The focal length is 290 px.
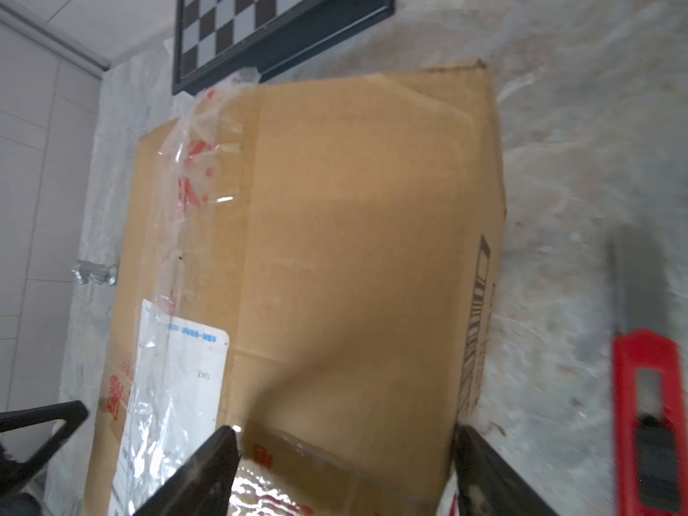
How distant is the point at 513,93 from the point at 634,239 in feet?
0.365

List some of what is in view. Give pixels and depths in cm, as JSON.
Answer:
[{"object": "red utility knife", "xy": [651, 425], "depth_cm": 14.1}, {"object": "box", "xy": [343, 224], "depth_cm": 8.9}]

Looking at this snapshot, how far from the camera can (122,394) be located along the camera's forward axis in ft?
0.462

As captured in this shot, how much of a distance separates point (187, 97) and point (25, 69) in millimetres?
350

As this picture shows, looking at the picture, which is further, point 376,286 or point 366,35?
point 366,35

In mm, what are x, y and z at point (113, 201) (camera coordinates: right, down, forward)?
(-367, -83, 461)

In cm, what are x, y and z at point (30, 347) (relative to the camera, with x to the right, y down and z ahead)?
(-56.5, 14.9, 50.2)

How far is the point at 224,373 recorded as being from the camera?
0.324 feet

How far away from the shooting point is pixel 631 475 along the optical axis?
13.9 cm

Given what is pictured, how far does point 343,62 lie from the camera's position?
27.6 centimetres

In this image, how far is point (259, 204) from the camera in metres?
0.102

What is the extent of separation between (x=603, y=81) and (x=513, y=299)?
0.130 metres

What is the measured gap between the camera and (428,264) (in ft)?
0.259

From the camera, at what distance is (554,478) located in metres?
0.161

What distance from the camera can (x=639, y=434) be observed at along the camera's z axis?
0.140 metres

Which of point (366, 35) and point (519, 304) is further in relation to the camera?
point (366, 35)

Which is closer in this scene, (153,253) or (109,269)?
(153,253)

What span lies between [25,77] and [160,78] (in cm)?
27.3
